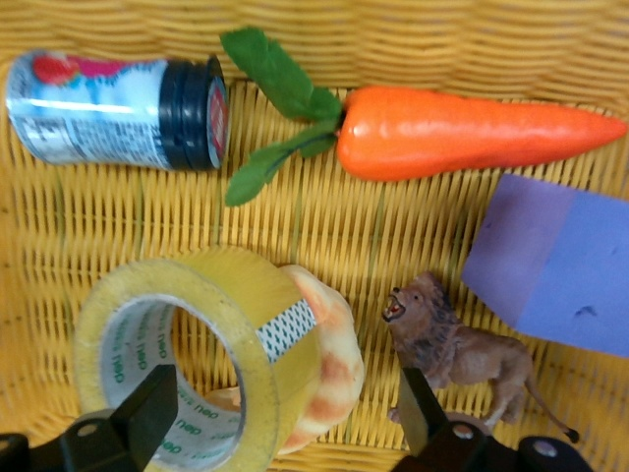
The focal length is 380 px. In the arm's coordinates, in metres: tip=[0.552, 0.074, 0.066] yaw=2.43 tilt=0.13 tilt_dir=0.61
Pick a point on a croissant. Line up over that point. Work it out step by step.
Croissant: pixel (326, 363)
Spot straight below the gripper: (291, 376)
Error right in the image ≈ 0.016 m
Error up in the image ≈ -0.013 m (measured parallel to the ground, though from here the point appears above the landing spot)
Image right, in the arm's axes = (cos(yaw), sin(yaw)) = (cos(2.43), sin(2.43)) = (-0.757, 0.653)
Image up, in the arm's axes = (-sin(yaw), cos(yaw)) = (-0.653, -0.757)
Move = error right × image right + error up × image up = 0.016 × (-0.757, 0.653) + (-0.013) × (-0.653, -0.757) = (-0.004, 0.020) m
New position = tip + move = (0.552, 0.074) + (-0.004, 0.020) = (0.548, 0.094) m
Length of the move = √((-0.004)² + 0.020²) = 0.02040 m
Already lined up (within 0.02 m)? 0.02040 ≥ 0.02, so no
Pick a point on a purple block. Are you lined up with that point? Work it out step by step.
Purple block: pixel (558, 267)
Spot straight below the gripper: (291, 376)
Error right in the image ≈ 0.109 m
Error up in the image ≈ 0.048 m
Image right, in the arm's axes = (cos(yaw), sin(yaw)) = (cos(2.43), sin(2.43)) = (-0.757, 0.653)
Image up, in the arm's axes = (-sin(yaw), cos(yaw)) = (-0.653, -0.757)
Move = error right × image right + error up × image up = 0.109 × (-0.757, 0.653) + 0.048 × (-0.653, -0.757) = (-0.114, 0.035) m
New position = tip + move = (0.552, 0.074) + (-0.114, 0.035) = (0.438, 0.109) m
Length of the move = √((-0.114)² + 0.035²) = 0.119 m
Lined up (within 0.02 m)? 0.119 ≥ 0.02, so no
